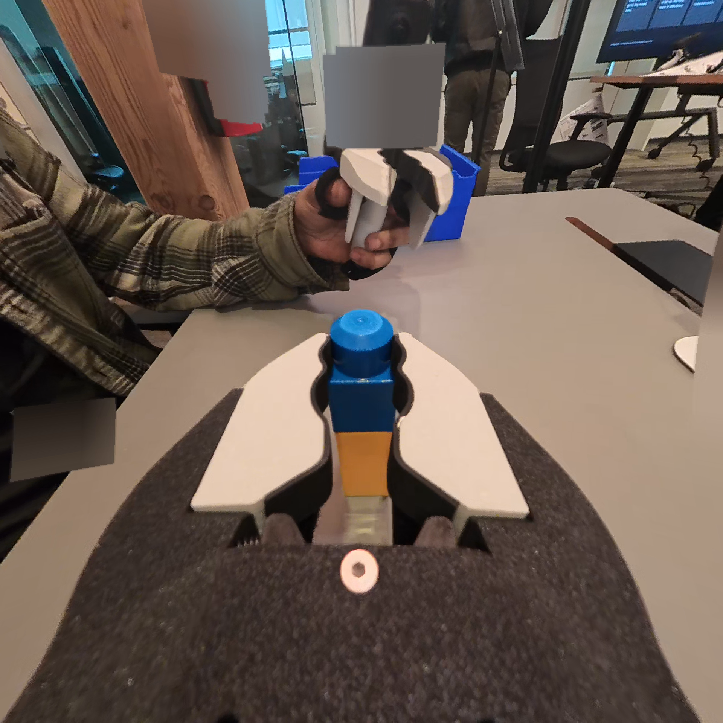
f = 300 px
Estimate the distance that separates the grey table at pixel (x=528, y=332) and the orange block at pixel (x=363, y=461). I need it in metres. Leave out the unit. 0.248
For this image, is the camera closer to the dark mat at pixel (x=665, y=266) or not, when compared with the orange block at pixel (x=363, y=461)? nope
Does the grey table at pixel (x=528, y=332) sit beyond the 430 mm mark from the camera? nope
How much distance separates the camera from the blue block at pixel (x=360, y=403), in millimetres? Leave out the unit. 135
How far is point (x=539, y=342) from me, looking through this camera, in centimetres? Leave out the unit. 30.8
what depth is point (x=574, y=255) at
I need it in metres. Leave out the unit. 0.435
